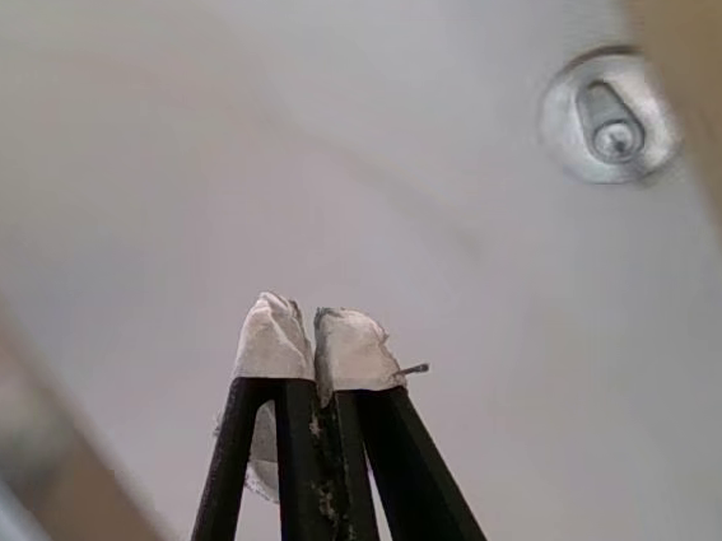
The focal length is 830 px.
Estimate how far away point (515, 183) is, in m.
0.361
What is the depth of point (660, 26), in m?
0.310
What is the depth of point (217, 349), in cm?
46.6
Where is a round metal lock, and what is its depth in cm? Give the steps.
Position in the image: (608, 117)
Edges: (575, 61), (634, 180)
Size in the image = sqrt((634 - 575)^2 + (180 - 61)^2) = 133 px
Physical size: about 5.5 cm
Depth = focal length * physical size / size in the image = 830 * 5.5 / 133 = 34.3 cm
